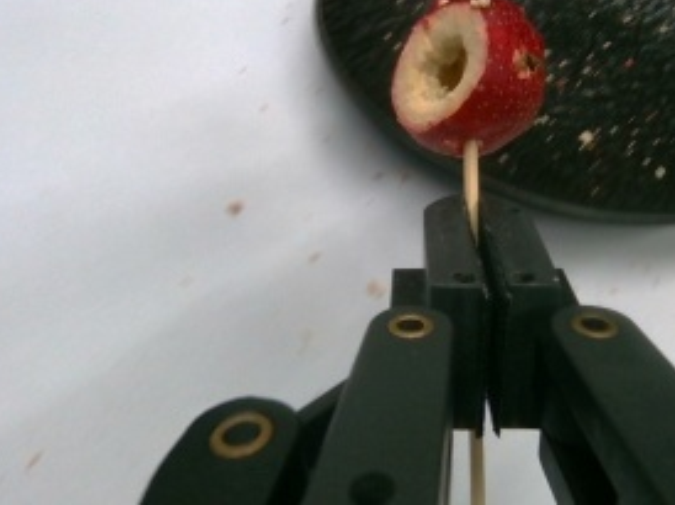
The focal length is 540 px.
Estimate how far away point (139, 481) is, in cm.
12.5
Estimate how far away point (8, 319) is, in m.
0.144
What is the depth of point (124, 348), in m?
0.143
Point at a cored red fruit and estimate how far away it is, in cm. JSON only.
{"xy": [469, 80], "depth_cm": 8.4}
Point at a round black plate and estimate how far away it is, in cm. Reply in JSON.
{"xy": [668, 139], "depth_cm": 20.6}
